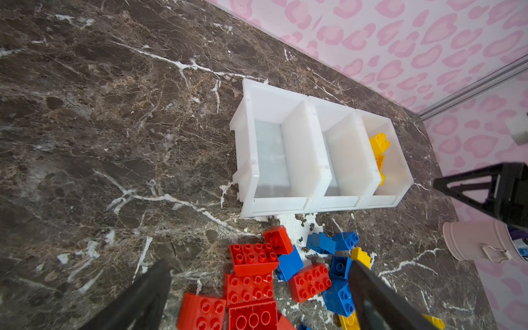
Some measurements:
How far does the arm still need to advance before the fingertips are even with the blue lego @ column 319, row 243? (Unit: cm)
14.3 cm
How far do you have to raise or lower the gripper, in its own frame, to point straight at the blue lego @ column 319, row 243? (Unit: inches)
5.7 in down
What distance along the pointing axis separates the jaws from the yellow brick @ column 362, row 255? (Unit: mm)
168 mm
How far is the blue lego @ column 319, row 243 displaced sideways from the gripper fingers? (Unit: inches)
3.8 in to the right
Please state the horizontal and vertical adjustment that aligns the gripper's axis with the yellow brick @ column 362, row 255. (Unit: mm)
190 mm to the right, then 202 mm down
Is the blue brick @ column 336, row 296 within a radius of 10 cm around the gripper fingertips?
no
